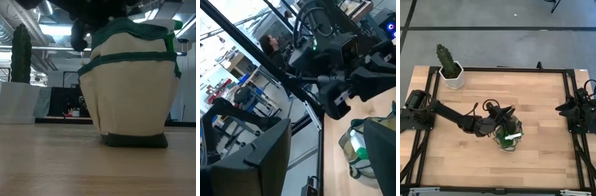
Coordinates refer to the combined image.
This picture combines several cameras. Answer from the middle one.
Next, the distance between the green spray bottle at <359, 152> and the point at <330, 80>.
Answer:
It's about 12.7 cm.
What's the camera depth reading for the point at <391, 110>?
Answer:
Maybe 55.3 cm.
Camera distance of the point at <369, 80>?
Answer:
The camera is 28.4 cm from the point at <369, 80>.
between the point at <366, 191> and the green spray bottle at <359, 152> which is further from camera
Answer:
The more distant is the point at <366, 191>.
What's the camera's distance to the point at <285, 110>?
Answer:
Maybe 426.6 cm.
